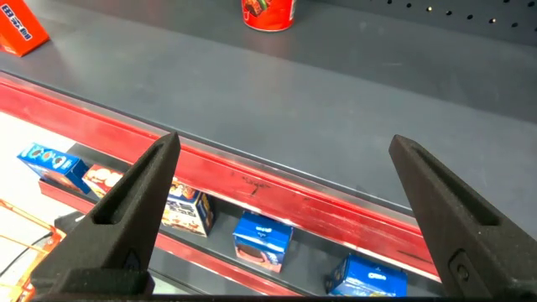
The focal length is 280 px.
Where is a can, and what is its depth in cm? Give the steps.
Pixel: (267, 13)
Opposite edges: (243, 15), (293, 15)
Span in the image = 293 - 243 = 50 px
True span ≈ 6.2 cm
Depth = focal length · true span / span in the image = 280 · 6.2 / 50 = 34.7 cm
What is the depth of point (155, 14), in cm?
35.1
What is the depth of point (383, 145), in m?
0.260
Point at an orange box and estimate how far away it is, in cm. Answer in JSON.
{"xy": [23, 33], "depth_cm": 29.9}
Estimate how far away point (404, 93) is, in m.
0.298
